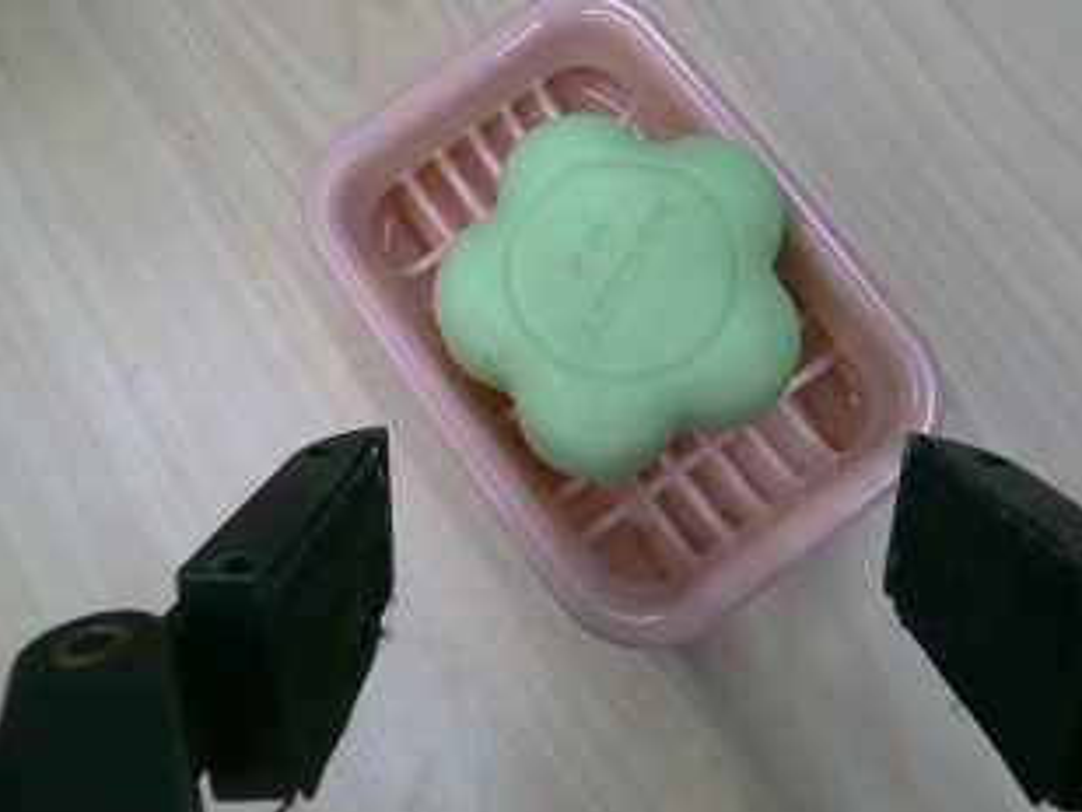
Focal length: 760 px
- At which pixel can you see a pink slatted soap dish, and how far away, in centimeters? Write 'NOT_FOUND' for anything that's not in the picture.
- (x=351, y=187), 15.6 cm
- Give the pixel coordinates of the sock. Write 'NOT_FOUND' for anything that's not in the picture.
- NOT_FOUND
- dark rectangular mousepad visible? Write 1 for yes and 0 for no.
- 0
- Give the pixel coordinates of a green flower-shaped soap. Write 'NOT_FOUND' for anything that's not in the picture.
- (x=621, y=316)
